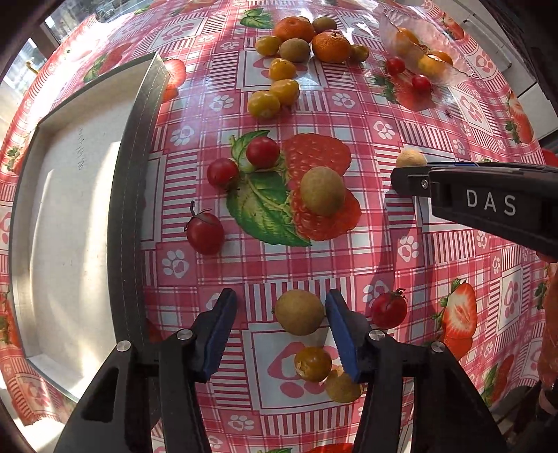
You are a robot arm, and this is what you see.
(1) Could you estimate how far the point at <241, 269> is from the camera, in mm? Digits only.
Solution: 128
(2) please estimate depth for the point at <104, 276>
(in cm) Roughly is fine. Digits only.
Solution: 12
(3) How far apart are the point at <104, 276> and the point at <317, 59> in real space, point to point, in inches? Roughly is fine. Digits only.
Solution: 10
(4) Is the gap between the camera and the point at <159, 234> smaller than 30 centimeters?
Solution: Yes
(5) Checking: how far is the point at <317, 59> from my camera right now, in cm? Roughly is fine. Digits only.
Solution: 15
